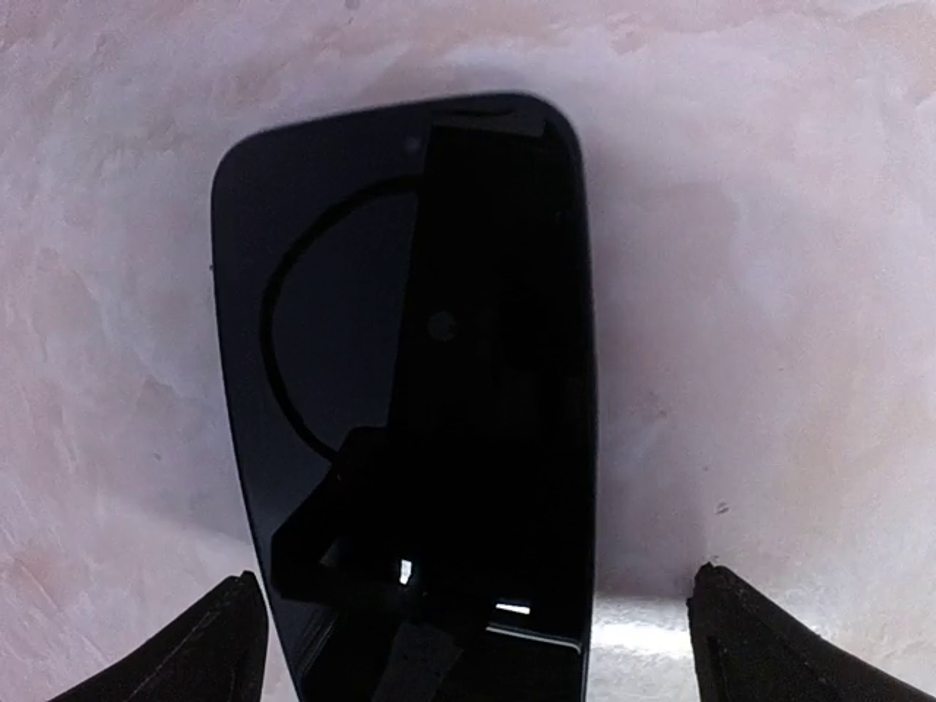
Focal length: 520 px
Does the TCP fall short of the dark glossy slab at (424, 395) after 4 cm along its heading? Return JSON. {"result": false}
